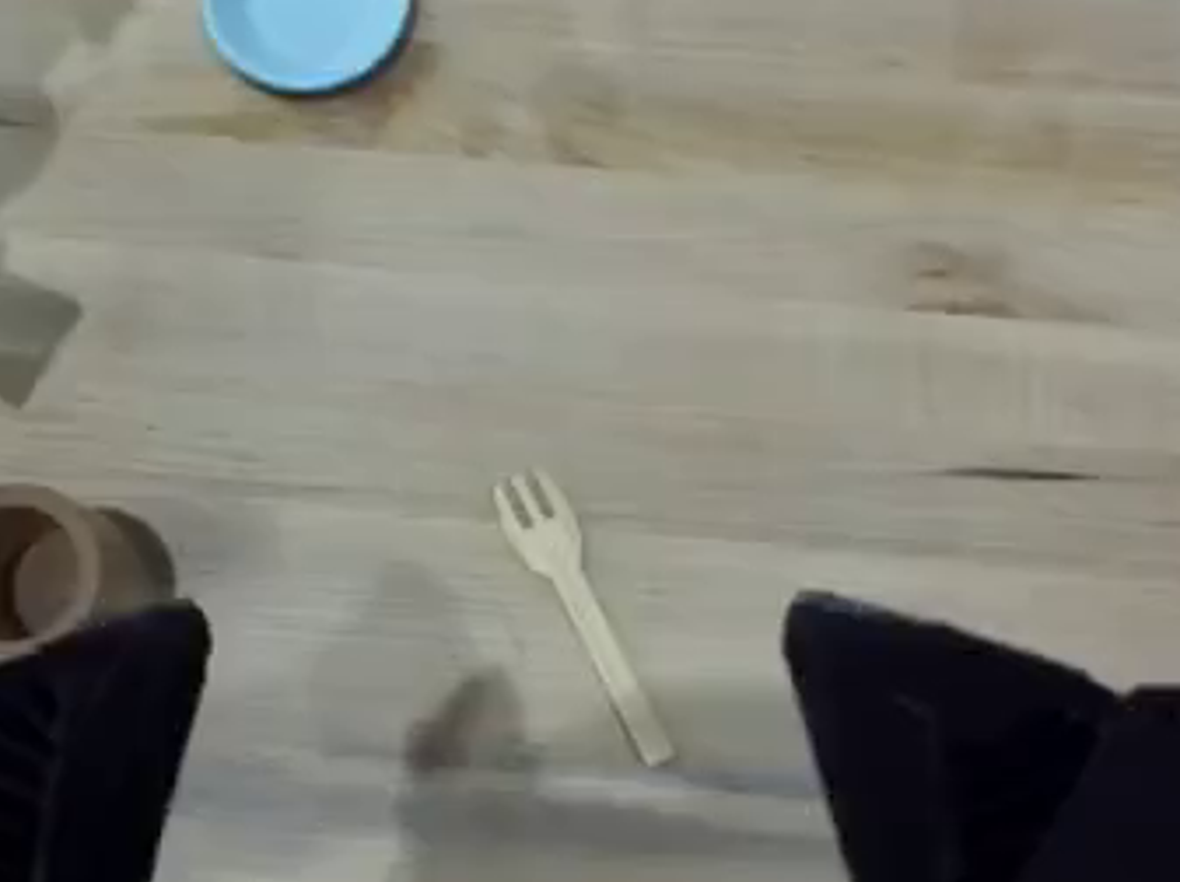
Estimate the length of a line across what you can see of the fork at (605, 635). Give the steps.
True span ≈ 11.0 cm
Endpoints: (512, 477), (670, 745)
Span in pixels = √((670 - 512)² + (745 - 477)²) = 311 px
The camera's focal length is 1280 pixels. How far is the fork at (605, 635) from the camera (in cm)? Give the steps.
Distance from the camera = focal length · true span / span in pixels = 1280 · 11.0 / 311 = 45.3 cm
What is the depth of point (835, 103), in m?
0.479
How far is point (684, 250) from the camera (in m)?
0.472
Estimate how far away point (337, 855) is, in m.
0.444
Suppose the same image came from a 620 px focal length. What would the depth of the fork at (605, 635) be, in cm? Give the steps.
Distance from the camera = focal length · true span / span in pixels = 620 · 11.0 / 311 = 21.9 cm
